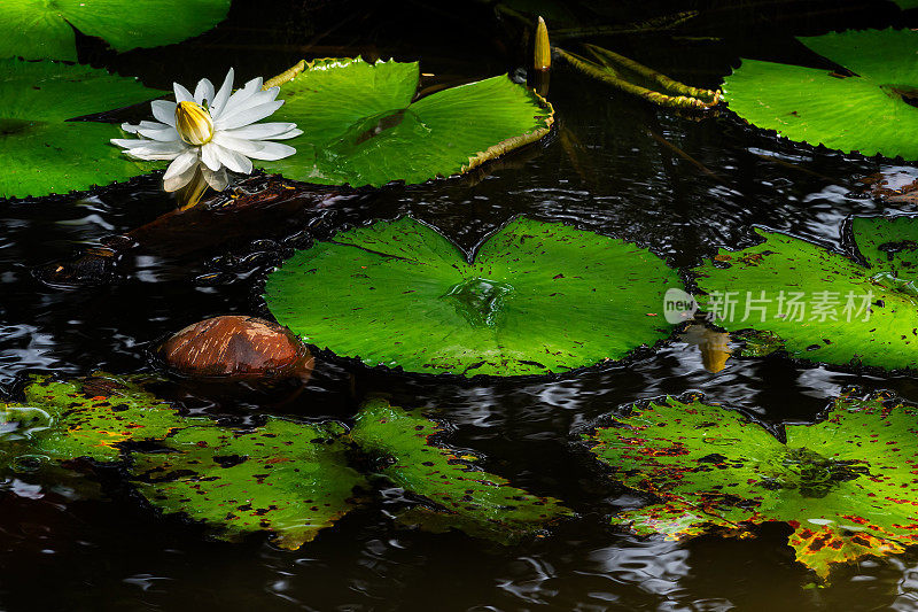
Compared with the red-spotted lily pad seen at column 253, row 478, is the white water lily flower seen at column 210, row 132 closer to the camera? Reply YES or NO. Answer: NO
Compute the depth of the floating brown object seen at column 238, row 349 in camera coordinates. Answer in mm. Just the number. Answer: 897
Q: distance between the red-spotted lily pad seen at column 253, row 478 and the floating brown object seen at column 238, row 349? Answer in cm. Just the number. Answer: 13.7
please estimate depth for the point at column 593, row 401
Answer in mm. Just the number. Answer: 886
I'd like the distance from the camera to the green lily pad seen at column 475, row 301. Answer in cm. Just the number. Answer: 94.8
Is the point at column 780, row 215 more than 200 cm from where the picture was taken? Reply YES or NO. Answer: NO
